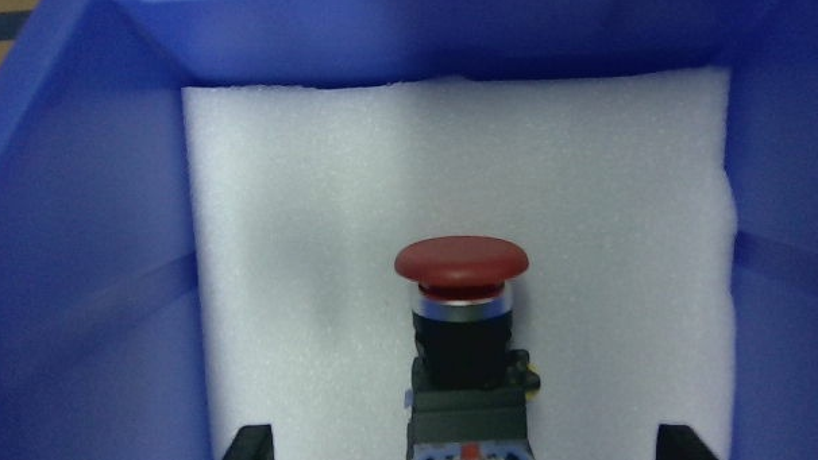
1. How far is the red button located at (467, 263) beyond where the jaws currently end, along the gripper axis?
16 mm.
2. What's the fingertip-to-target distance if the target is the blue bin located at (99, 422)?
90 mm.
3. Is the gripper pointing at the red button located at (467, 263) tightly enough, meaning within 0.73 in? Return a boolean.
False
